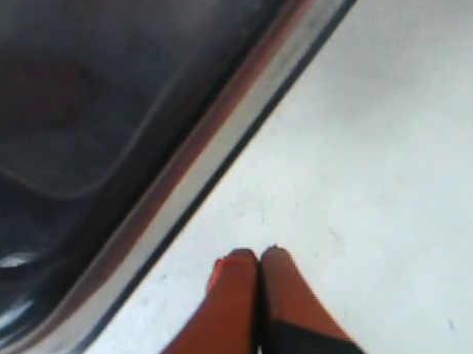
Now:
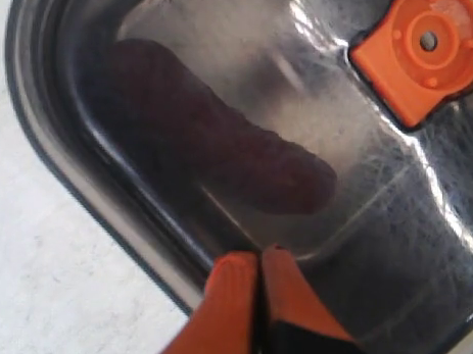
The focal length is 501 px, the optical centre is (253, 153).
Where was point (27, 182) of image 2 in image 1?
out of view
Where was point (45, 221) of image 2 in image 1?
out of view
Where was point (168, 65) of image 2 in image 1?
out of view
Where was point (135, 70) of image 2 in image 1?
out of view
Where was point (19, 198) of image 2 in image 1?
out of view
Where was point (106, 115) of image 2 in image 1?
out of view
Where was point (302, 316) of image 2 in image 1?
on the gripper
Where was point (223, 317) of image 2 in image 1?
on the gripper
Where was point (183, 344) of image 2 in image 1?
on the gripper
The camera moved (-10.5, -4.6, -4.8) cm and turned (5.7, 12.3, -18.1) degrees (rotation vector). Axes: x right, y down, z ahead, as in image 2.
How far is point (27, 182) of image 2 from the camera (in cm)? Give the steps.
Match in image 1: out of view, so can't triangulate
Depth by eye ~ 17.8 cm
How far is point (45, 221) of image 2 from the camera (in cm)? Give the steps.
Match in image 1: out of view, so can't triangulate
Depth by eye ~ 18.1 cm
